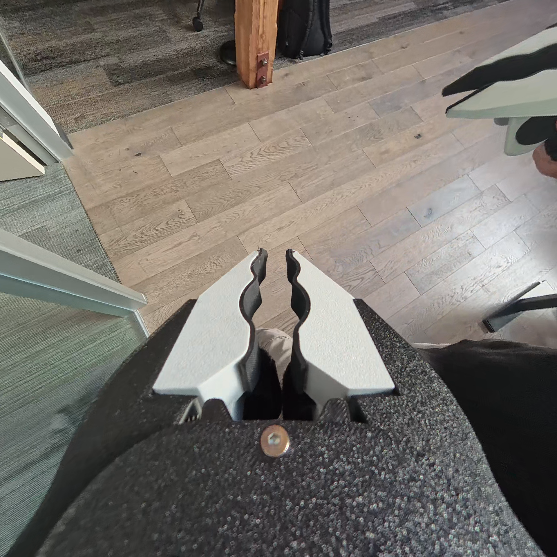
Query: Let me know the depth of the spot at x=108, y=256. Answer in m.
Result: 1.20 metres.
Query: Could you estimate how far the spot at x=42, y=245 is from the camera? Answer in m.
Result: 1.18 metres.
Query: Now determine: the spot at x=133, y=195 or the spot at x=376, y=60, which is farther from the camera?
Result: The spot at x=376, y=60.
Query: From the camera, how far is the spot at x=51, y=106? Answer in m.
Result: 1.38 metres.
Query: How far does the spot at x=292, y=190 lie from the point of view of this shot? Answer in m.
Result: 1.44 metres.
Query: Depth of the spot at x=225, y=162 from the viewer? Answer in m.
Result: 1.43 metres.
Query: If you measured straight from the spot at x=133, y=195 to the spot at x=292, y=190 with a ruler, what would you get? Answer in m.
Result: 0.91 metres.
